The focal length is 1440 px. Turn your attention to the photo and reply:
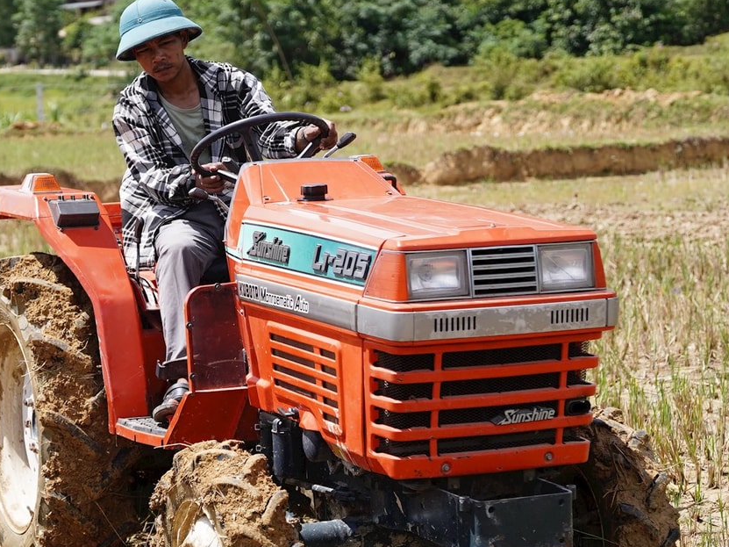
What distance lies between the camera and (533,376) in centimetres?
420

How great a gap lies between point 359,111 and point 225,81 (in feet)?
86.7

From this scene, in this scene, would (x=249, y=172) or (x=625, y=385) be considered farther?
(x=625, y=385)

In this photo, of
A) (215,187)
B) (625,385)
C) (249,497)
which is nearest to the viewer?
(249,497)

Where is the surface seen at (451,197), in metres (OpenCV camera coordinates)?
(1.10, -0.96, 18.27)

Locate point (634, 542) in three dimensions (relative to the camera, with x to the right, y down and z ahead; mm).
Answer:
(821, 817, 4400)

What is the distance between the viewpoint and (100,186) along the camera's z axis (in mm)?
18508

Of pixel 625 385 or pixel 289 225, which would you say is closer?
pixel 289 225

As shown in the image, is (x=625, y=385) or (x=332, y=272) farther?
(x=625, y=385)

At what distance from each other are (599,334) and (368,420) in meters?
0.73

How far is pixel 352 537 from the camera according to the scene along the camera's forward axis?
4370 millimetres

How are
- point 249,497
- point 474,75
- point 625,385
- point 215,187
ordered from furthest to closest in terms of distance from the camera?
point 474,75 > point 625,385 > point 215,187 > point 249,497

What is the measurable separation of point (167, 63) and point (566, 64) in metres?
27.5

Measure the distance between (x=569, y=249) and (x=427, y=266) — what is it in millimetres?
482

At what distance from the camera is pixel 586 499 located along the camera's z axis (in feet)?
15.1

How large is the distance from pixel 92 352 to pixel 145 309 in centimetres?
25

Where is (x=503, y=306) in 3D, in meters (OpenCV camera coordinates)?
(0.39, 0.09, 4.03)

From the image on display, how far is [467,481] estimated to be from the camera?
4261mm

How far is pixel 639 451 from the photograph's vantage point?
4.56 m

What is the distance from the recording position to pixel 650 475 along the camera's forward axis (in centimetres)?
446

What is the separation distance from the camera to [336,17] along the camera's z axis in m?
38.7

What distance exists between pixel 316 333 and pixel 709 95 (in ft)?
77.3

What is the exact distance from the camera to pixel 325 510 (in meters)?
4.67
